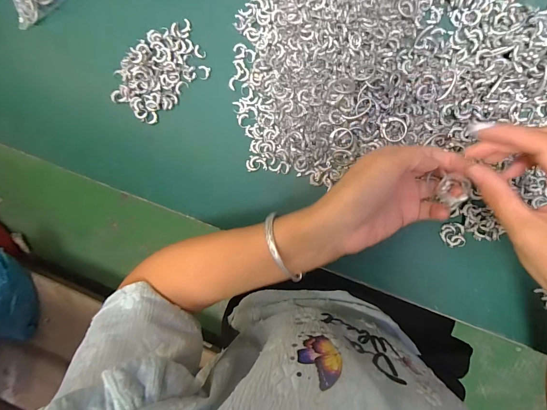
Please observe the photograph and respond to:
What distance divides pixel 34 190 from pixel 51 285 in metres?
0.380

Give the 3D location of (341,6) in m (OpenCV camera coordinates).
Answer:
(0.064, -0.185, 0.288)

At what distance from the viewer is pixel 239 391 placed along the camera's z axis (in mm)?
221

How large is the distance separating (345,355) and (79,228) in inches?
49.88

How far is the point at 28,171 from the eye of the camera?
122.7cm

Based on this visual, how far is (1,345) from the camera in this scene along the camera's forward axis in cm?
112.8

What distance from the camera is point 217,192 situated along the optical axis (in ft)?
1.172

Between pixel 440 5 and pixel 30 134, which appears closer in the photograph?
pixel 440 5

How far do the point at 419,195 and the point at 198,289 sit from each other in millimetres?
213

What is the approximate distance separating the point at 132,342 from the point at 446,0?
403 millimetres

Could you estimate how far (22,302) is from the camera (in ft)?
3.400

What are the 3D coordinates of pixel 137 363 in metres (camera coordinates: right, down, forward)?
(-0.090, 0.106, 0.220)

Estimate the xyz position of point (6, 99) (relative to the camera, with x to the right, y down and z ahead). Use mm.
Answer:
(-329, -132, 428)

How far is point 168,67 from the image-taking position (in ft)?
1.128

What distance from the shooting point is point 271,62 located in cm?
31.7

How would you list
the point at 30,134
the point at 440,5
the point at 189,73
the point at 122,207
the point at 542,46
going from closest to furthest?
the point at 542,46 < the point at 440,5 < the point at 189,73 < the point at 30,134 < the point at 122,207

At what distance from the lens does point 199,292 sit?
29.6 centimetres

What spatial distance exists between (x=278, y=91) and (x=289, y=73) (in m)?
0.021

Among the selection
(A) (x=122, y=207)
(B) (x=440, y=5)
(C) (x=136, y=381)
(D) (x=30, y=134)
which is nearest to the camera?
(C) (x=136, y=381)

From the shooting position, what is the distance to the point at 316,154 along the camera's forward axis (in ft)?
1.024

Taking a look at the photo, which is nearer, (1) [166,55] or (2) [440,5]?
(2) [440,5]

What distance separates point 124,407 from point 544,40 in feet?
1.383
